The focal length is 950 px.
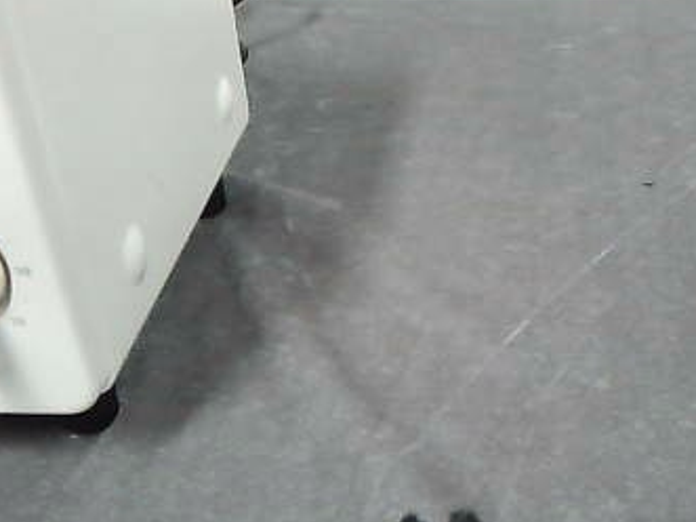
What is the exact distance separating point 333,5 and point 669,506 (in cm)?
48.0

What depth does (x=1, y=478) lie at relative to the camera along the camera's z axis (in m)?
0.302

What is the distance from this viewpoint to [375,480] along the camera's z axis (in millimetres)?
288

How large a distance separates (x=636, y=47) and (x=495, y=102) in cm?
11.5

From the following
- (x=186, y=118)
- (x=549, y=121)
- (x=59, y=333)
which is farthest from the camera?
(x=549, y=121)

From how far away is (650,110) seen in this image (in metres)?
0.495

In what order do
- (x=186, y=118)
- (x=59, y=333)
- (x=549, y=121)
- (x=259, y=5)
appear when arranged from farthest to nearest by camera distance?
(x=259, y=5) > (x=549, y=121) > (x=186, y=118) > (x=59, y=333)

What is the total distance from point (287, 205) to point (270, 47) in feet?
0.659

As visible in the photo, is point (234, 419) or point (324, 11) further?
point (324, 11)

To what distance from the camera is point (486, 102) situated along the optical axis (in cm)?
51.8

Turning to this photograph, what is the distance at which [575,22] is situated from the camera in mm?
614

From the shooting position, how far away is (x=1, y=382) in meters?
0.280

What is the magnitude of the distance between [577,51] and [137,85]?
13.42 inches

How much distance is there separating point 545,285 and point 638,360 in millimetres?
55

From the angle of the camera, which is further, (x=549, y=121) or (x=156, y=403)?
(x=549, y=121)

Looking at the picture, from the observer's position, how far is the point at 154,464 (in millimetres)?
303

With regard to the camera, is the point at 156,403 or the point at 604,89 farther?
the point at 604,89

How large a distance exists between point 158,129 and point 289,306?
0.085 metres

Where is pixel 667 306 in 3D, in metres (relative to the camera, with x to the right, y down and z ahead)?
(0.121, 0.017, 0.350)

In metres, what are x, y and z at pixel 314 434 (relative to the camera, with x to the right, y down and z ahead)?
(-0.011, 0.056, 0.307)

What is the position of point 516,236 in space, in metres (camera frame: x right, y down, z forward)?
(0.071, -0.010, 0.399)

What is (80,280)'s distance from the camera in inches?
10.53

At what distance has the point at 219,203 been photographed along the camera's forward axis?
0.439 m
